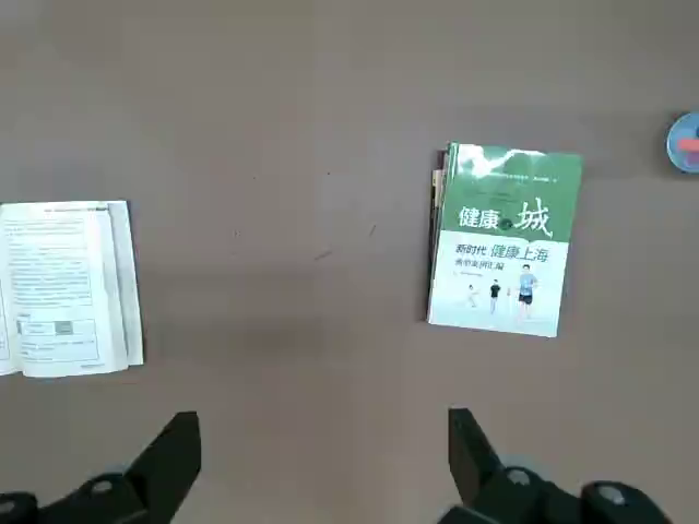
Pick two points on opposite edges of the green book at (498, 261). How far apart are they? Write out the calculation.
Actual size ≈ 23.9 cm
Edge pixels: (491, 330), (511, 148)
Apparent size = √((511 − 491)² + (330 − 148)²) = 183 px
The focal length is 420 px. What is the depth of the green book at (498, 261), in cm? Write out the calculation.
Depth = focal length × actual size ÷ apparent size = 420 × 23.9 ÷ 183 = 54.9 cm
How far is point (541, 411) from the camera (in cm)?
62.0
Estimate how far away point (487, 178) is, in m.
0.54
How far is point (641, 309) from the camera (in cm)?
59.9
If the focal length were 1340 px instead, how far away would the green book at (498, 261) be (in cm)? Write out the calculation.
Depth = focal length × actual size ÷ apparent size = 1340 × 23.9 ÷ 183 = 175.0 cm
